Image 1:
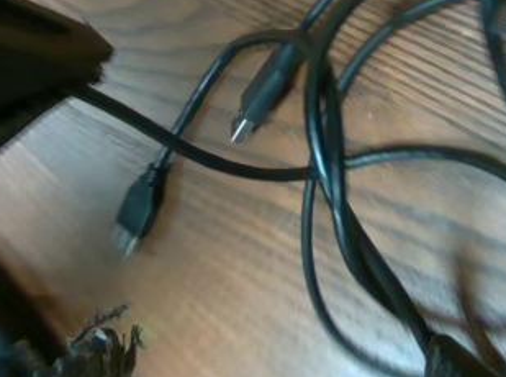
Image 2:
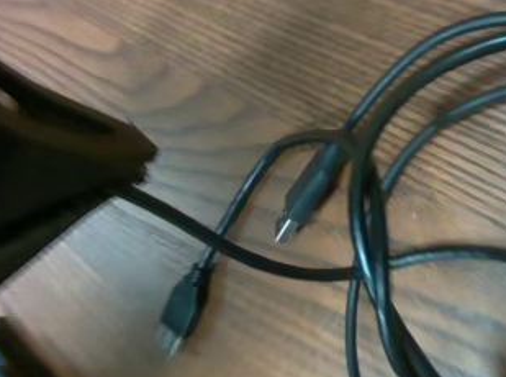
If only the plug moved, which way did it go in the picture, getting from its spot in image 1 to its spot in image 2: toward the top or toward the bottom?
Toward the bottom.
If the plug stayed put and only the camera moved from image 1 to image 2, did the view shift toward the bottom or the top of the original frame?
The top.
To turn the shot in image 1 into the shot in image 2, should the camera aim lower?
No.
